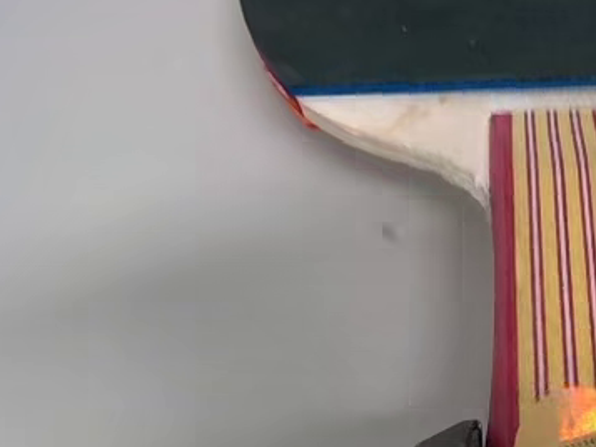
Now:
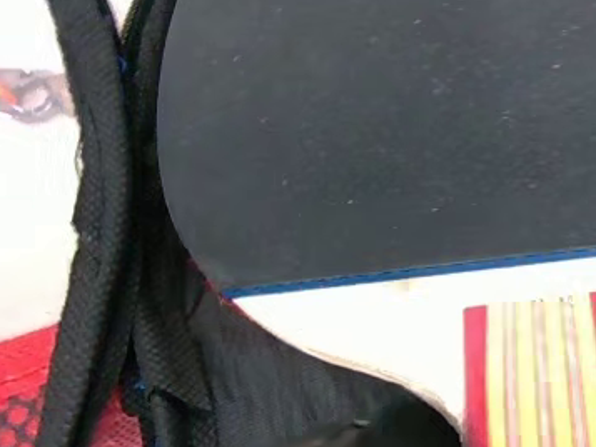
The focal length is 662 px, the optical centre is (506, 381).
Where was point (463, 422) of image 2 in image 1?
moved
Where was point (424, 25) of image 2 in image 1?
out of view
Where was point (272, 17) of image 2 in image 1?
out of view
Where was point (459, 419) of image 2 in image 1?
moved
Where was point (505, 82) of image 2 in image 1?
out of view
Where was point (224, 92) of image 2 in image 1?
out of view
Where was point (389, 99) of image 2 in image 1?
out of view
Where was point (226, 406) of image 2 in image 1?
out of view
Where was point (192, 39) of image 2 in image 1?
out of view
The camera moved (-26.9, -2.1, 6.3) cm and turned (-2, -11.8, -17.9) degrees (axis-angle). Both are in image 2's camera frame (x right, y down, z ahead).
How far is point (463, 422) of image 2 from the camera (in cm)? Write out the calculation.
Match in image 1: it moved, so can't triangulate
Estimated depth ≈ 11.1 cm
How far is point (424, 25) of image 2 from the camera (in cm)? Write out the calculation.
Match in image 1: out of view, so can't triangulate
Estimated depth ≈ 13.2 cm
